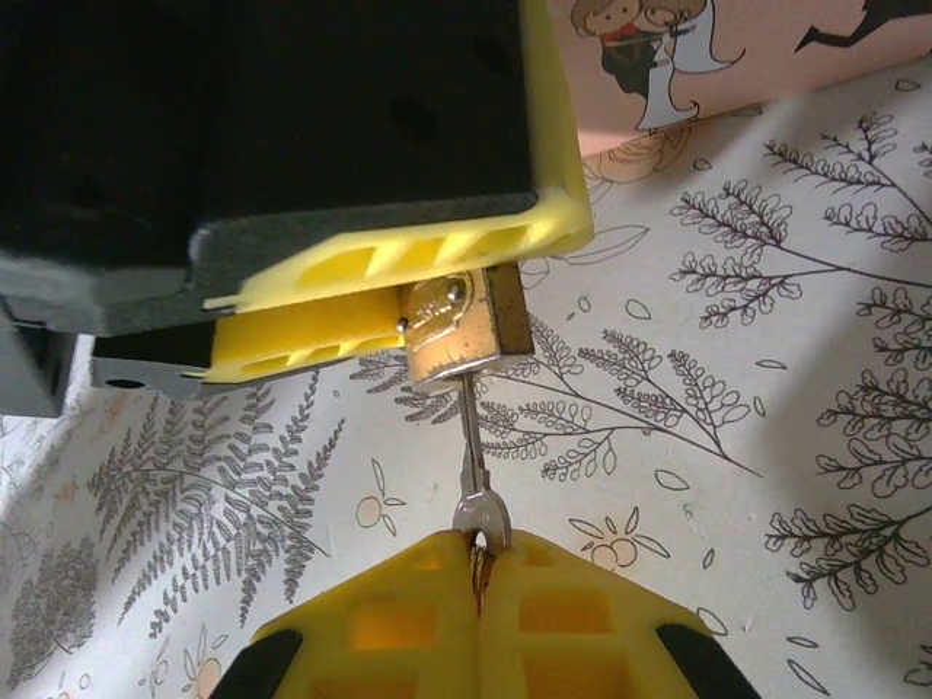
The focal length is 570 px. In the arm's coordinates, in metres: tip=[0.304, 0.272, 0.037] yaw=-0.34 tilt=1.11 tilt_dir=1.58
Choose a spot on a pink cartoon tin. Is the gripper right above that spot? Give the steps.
Pink cartoon tin: pixel (728, 66)
Spot straight below the gripper: (545, 584)
Error right in the image ~ 0.062 m
Error up in the image ~ 0.093 m
Image right, in the arm's axes = (cos(yaw), sin(yaw)) = (cos(-0.34), sin(-0.34)) = (0.943, -0.333)
Image up, in the arm's axes = (-sin(yaw), cos(yaw)) = (0.333, 0.943)
Move = error right * image right + error up * image up = 0.062 * (0.943, -0.333) + 0.093 * (0.333, 0.943) = (0.089, 0.067) m
Target = tip + move = (0.304, 0.272) + (0.089, 0.067) = (0.393, 0.339) m
Length of the move = sqrt(0.089**2 + 0.067**2) = 0.111 m
Lined up (within 0.02 m)? 0.111 >= 0.02, so no
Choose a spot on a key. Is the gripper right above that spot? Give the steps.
Key: pixel (474, 488)
Spot straight below the gripper: (545, 584)
Error right in the image ~ 0.004 m
Error up in the image ~ 0.011 m
Image right, in the arm's axes = (cos(yaw), sin(yaw)) = (cos(-0.34), sin(-0.34)) = (0.943, -0.333)
Image up, in the arm's axes = (-sin(yaw), cos(yaw)) = (0.333, 0.943)
Move = error right * image right + error up * image up = 0.004 * (0.943, -0.333) + 0.011 * (0.333, 0.943) = (0.007, 0.009) m
Target = tip + move = (0.304, 0.272) + (0.007, 0.009) = (0.311, 0.281) m
Length of the move = sqrt(0.007**2 + 0.009**2) = 0.011 m
Lined up (within 0.02 m)? 0.011 < 0.02, so yes
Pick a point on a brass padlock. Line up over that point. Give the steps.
Brass padlock: pixel (455, 332)
Spot straight below the gripper: (545, 584)
Error right in the image ~ 0.010 m, after correcting for the viewing angle (in raw pixels, the point is left of the landing spot)
Error up in the image ~ 0.032 m
Image right, in the arm's axes = (cos(yaw), sin(yaw)) = (cos(-0.34), sin(-0.34)) = (0.943, -0.333)
Image up, in the arm's axes = (-sin(yaw), cos(yaw)) = (0.333, 0.943)
Move = error right * image right + error up * image up = 0.010 * (0.943, -0.333) + 0.032 * (0.333, 0.943) = (0.020, 0.027) m
Target = tip + move = (0.304, 0.272) + (0.020, 0.027) = (0.324, 0.299) m
Length of the move = sqrt(0.020**2 + 0.027**2) = 0.034 m
Lined up to begin with (within 0.02 m)? 0.034 >= 0.02, so no
